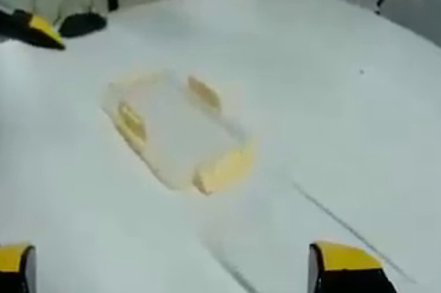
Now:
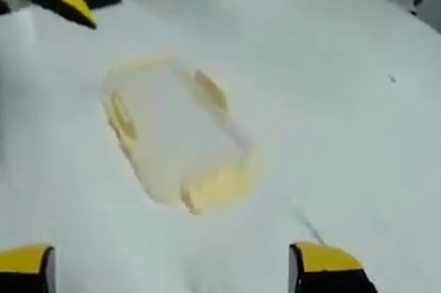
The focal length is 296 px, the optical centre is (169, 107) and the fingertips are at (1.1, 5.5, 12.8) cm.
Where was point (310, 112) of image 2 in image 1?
[294, 105]
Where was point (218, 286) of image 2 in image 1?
[239, 253]
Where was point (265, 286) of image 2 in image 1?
[283, 250]
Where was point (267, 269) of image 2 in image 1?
[280, 235]
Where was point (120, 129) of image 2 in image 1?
[130, 131]
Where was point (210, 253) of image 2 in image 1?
[225, 226]
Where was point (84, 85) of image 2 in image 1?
[86, 98]
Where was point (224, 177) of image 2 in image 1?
[229, 164]
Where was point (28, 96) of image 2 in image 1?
[34, 111]
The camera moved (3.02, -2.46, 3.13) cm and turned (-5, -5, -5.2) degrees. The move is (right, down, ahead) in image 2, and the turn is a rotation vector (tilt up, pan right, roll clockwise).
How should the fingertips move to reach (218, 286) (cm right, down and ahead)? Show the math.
Same point in image 1: (239, 253)
Lens distortion: too large to triangulate
Estimated depth ≈ 17.7 cm
Right of the camera ≈ 3.4 cm
Down from the camera ≈ 12.5 cm
From the fingertips = (right, down, depth) - fingertips = (3.4, 12.5, 17.7) - (1.1, 5.5, 12.8) = (2.3, 7.0, 4.9) cm
Between the fingers? no
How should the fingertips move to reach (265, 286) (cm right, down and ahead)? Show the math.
Same point in image 1: (283, 250)
Lens distortion: too large to triangulate
Estimated depth ≈ 17.5 cm
Right of the camera ≈ 6.9 cm
Down from the camera ≈ 12.8 cm
From the fingertips = (right, down, depth) - fingertips = (6.9, 12.8, 17.5) - (1.1, 5.5, 12.8) = (5.8, 7.3, 4.7) cm
Between the fingers? no
